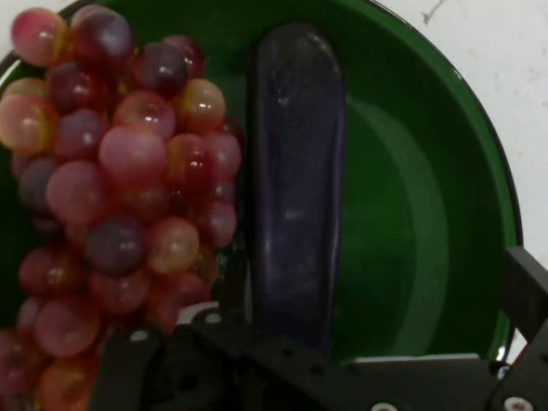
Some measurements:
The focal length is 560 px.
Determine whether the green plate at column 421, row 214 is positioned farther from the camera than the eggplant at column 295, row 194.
Yes.
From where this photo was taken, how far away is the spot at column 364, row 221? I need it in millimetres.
Around 240 mm.
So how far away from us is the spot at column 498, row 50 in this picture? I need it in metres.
Around 0.254 m.
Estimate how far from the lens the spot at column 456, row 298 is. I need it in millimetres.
Around 231 mm.
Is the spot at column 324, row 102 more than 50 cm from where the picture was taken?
No.
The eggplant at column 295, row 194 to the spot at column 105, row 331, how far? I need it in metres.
Around 0.081 m.
